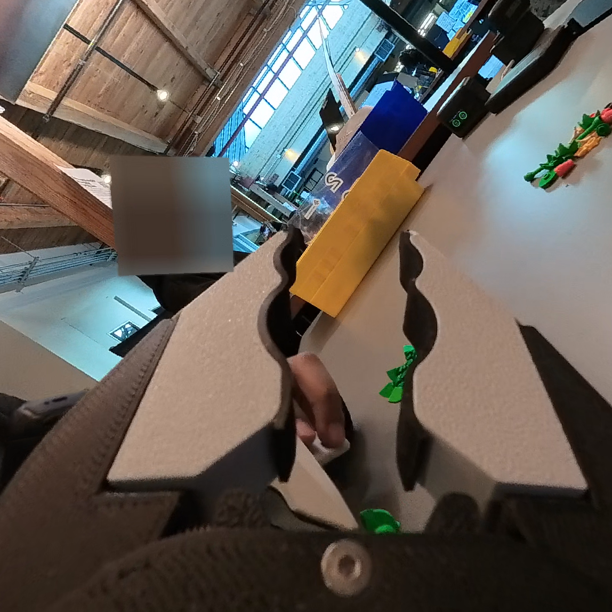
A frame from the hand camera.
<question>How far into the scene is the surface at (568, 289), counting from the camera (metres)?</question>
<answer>I'd say 0.189 m.</answer>
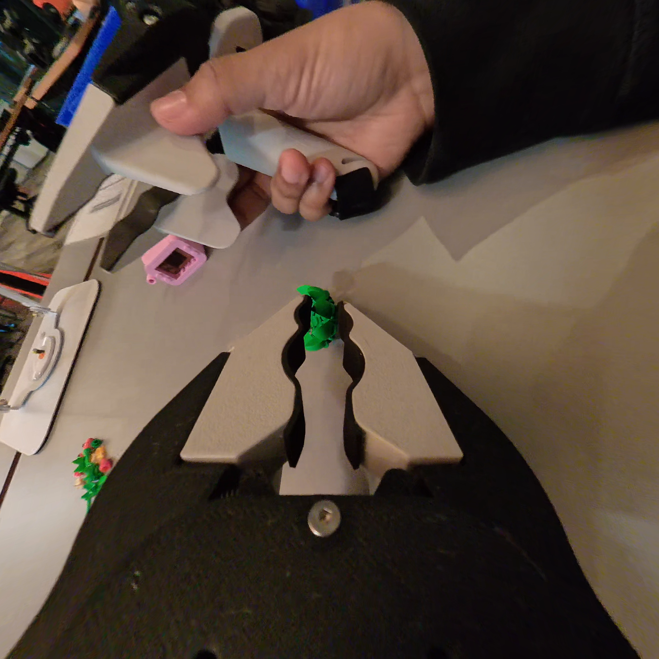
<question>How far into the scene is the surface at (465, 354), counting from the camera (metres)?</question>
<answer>I'd say 0.132 m.</answer>
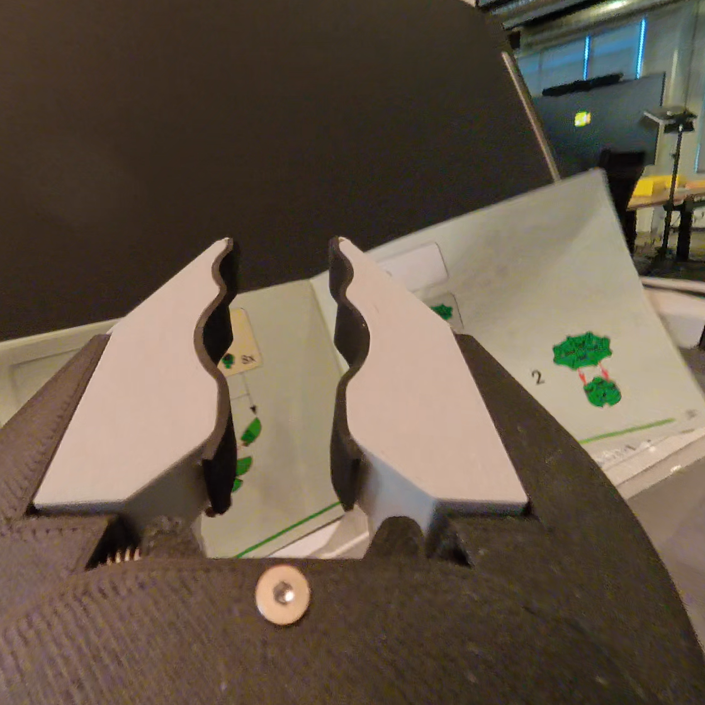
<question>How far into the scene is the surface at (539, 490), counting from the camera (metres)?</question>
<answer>I'd say 0.073 m.</answer>
